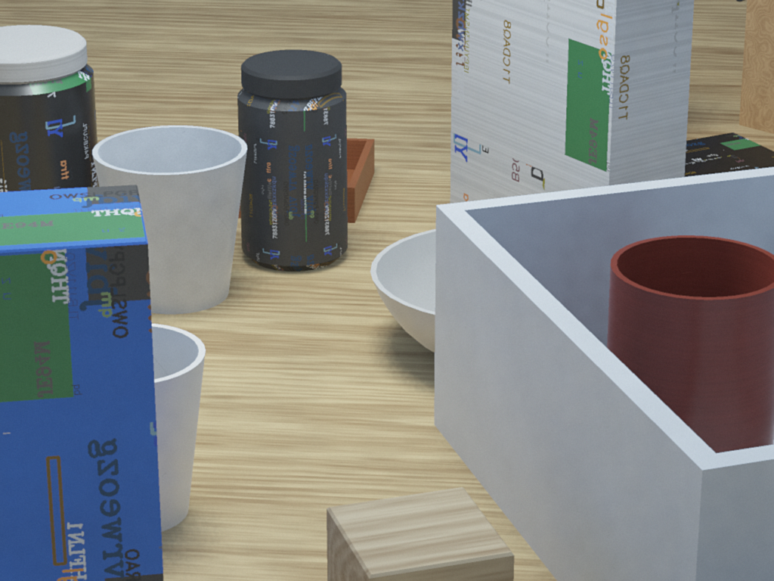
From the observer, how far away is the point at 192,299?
1232 mm

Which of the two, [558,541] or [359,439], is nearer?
[558,541]

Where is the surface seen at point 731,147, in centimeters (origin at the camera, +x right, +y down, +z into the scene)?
(23.8, -9.9, 147.7)

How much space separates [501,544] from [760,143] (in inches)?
28.67

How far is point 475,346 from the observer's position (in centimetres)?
102.3

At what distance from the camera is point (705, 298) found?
956 mm

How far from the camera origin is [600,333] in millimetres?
1099

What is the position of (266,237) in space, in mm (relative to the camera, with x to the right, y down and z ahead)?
(-73, -32, 1285)

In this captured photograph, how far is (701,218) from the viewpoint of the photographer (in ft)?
3.584

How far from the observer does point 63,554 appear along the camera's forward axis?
85.1 centimetres

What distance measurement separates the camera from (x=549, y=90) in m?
1.278

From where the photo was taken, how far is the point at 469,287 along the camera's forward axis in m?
1.021

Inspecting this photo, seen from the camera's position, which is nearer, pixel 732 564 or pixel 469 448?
pixel 732 564

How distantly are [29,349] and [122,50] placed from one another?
3.144 ft

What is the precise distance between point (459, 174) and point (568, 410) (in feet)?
1.565

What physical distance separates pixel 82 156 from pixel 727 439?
1.497 feet

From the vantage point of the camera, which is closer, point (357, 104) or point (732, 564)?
point (732, 564)

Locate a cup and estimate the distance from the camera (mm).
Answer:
(181,207), 1200 mm
